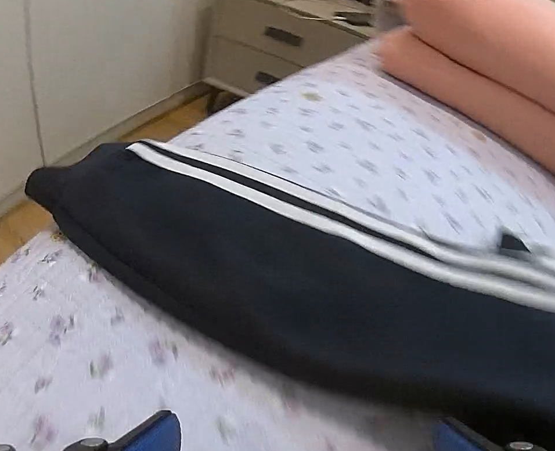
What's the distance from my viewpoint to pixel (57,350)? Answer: 237 millimeters.
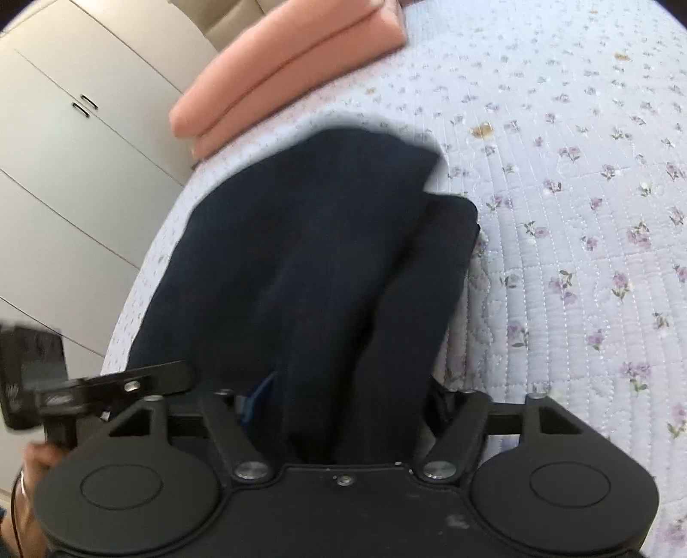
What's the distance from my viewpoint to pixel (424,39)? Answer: 414 millimeters.
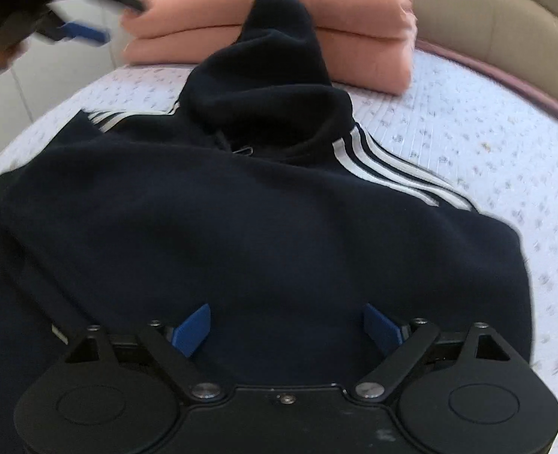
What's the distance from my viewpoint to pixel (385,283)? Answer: 137 millimeters.
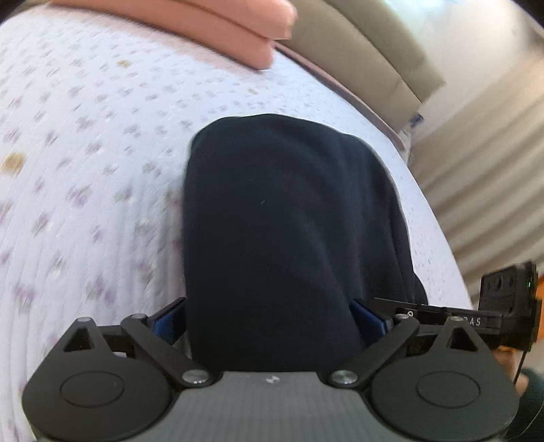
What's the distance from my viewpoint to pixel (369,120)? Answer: 1237 millimeters.
